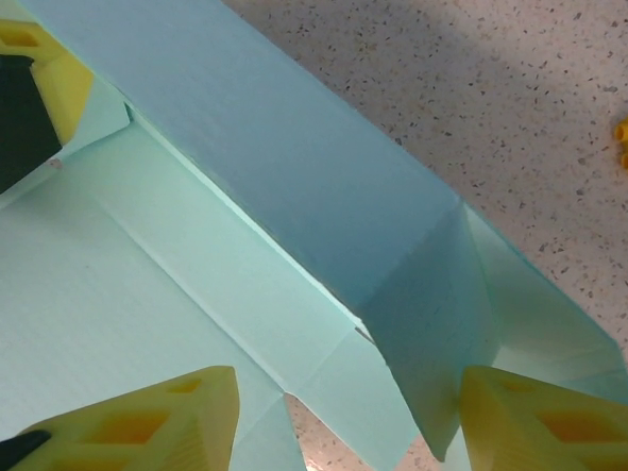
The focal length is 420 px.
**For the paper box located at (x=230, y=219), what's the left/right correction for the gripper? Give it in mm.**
51 left

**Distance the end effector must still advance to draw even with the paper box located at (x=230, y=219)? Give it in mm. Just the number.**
99

